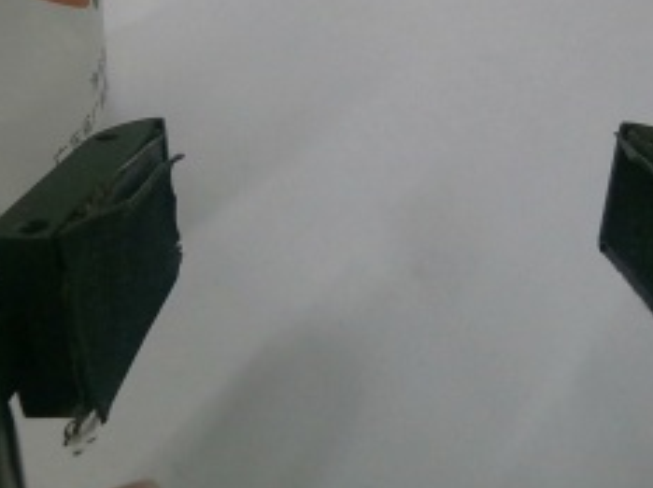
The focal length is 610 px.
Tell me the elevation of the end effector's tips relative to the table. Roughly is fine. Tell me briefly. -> To bring its tips level with the table, the hand must descend 0.05 m.
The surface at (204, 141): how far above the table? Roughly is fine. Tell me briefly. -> Relative to the table, the height of the surface at (204, 141) is 0.00 m.
